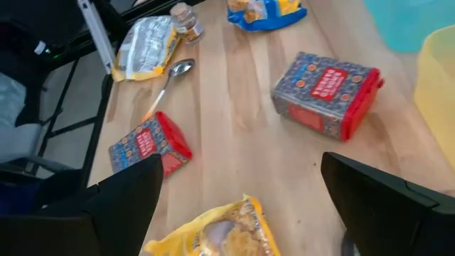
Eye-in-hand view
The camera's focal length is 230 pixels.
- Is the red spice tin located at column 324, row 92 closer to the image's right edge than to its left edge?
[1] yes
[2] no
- 1
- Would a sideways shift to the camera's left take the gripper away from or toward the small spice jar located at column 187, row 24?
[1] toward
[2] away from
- 1
